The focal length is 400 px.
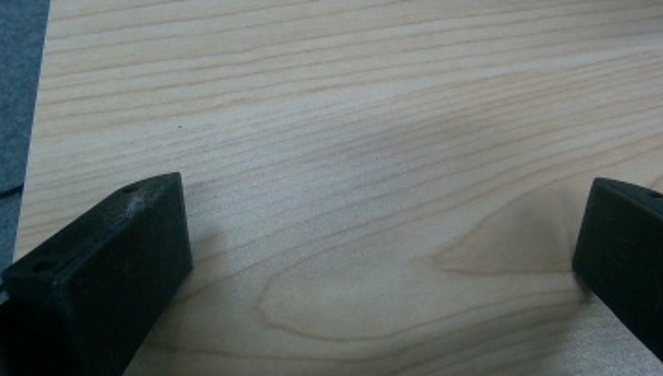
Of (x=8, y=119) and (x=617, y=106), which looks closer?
(x=617, y=106)

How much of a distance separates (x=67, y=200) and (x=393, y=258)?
8.6 cm

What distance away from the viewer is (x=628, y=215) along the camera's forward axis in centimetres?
7.1

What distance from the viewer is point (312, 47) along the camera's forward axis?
0.126 meters

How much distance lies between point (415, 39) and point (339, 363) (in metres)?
0.097

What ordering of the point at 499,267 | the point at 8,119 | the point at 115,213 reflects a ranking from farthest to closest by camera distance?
1. the point at 8,119
2. the point at 499,267
3. the point at 115,213

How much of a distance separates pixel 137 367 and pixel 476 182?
0.303 ft

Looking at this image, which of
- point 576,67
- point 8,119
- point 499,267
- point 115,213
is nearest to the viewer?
point 115,213

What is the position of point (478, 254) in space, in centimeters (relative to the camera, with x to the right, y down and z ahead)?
(3.6, 1.6, 9.8)

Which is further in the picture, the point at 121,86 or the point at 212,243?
the point at 121,86

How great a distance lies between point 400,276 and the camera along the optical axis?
9.6cm

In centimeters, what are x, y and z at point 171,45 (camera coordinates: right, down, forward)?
(-5.0, -4.5, 12.7)

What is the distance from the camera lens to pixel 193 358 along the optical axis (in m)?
0.091

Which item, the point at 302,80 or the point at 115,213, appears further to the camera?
the point at 302,80

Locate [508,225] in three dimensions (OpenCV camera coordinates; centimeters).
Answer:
(4.5, 0.9, 10.1)

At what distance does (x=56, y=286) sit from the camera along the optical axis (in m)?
0.054

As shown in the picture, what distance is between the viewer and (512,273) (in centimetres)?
9.6

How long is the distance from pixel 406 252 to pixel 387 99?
0.150 feet

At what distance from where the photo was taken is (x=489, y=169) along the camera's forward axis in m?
0.107

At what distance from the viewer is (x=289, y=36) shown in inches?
5.03

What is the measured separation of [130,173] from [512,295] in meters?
0.102

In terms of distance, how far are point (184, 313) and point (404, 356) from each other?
51 mm

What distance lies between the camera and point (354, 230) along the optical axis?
101 millimetres
